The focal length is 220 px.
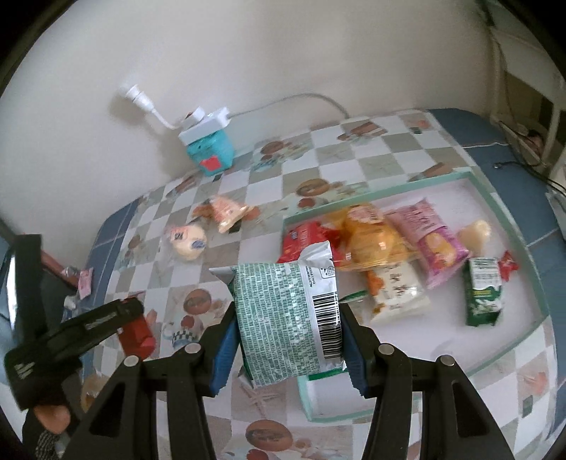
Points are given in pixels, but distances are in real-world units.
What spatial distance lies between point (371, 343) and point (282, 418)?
0.172 meters

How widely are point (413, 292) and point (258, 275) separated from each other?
16.4 cm

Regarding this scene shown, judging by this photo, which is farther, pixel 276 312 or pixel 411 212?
pixel 411 212

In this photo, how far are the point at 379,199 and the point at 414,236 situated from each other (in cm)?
7.6

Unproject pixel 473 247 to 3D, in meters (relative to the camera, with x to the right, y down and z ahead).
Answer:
(0.211, -0.003, 0.179)

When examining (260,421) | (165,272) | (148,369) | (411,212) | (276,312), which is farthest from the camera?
(165,272)

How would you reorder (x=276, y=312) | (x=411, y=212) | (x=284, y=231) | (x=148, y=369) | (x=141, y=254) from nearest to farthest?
1. (x=148, y=369)
2. (x=276, y=312)
3. (x=411, y=212)
4. (x=284, y=231)
5. (x=141, y=254)

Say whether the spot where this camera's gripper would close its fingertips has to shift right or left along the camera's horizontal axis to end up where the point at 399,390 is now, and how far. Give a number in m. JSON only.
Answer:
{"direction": "right", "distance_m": 0.034}

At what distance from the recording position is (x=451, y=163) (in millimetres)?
265

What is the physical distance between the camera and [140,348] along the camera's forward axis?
0.162 meters

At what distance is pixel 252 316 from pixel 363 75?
49.2cm

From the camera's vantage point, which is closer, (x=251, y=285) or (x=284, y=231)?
(x=251, y=285)

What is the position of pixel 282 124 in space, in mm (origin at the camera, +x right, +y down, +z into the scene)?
(-9, -280, 429)

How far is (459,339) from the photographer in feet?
0.509

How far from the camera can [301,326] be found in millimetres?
96

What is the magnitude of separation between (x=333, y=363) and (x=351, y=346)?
0.062ft

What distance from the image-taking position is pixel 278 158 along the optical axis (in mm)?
403

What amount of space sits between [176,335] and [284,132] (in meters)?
0.456

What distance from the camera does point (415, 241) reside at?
19.9 cm

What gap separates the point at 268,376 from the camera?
9.4 centimetres

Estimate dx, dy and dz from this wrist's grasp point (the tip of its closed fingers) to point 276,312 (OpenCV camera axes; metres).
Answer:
(-0.006, -0.008, -0.033)

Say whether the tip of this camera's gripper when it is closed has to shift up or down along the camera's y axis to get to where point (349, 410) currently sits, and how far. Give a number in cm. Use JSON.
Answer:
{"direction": "down", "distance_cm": 11.8}

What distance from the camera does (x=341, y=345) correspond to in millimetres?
96

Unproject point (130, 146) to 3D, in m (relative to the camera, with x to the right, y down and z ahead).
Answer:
(-0.415, -0.273, 0.418)

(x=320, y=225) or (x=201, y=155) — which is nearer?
(x=320, y=225)

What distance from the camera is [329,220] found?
0.855 ft

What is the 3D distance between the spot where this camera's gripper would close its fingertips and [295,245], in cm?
10.6
